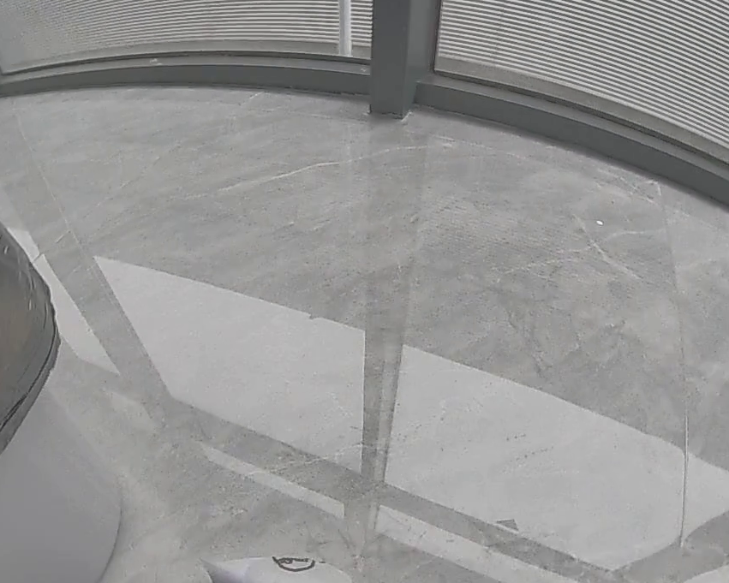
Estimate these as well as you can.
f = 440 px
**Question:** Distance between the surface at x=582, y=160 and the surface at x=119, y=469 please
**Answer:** 80.5 cm

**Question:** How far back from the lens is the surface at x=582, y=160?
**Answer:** 73.5 cm

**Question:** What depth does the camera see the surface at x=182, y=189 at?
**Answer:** 62.2 cm

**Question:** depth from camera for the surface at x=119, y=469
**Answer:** 31.4 cm

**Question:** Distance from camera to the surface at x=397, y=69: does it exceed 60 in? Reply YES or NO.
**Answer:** NO

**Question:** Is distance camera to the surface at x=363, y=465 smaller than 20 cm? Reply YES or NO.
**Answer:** NO

